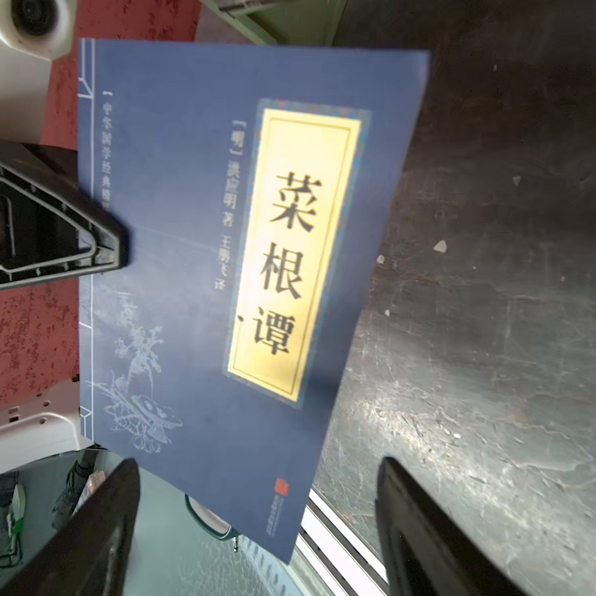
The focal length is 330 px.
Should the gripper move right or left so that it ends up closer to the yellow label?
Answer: right
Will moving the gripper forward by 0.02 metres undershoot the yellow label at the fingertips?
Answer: yep
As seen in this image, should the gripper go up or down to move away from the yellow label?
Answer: down
